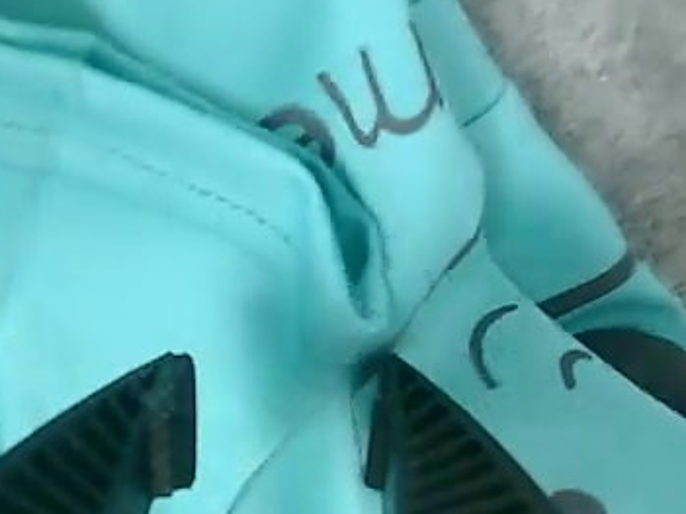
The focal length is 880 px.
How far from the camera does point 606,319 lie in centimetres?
15.4

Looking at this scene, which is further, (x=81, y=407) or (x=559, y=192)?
(x=559, y=192)

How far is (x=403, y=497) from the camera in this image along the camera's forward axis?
0.10 metres

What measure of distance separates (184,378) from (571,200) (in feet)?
0.22

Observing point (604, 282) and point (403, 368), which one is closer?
point (403, 368)

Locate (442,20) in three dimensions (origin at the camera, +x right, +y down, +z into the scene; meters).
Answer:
(0.015, -0.036, 0.135)

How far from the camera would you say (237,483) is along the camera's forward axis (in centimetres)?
15.4

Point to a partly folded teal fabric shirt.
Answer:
(2, 161)

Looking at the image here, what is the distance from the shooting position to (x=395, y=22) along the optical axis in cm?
12.1

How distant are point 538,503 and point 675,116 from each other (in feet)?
0.28

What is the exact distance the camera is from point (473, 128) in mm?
139

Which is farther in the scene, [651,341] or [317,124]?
[651,341]

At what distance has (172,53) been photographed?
0.13 metres

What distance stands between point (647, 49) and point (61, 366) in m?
0.11

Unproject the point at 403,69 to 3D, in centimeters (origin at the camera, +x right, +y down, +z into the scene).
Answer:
(0.8, -2.6, 12.3)

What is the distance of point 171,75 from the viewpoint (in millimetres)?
127

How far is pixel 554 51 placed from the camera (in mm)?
150

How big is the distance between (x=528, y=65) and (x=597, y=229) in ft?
0.10
